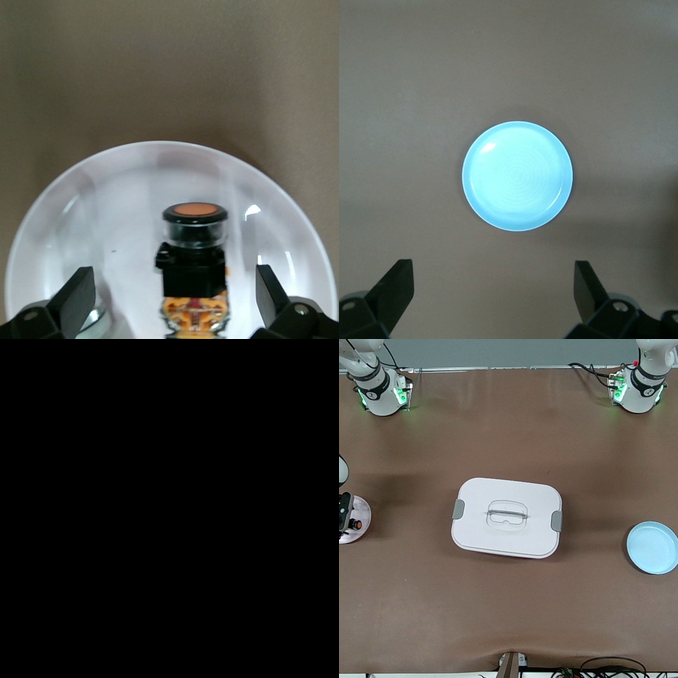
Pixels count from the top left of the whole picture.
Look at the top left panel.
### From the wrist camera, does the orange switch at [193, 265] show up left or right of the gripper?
right

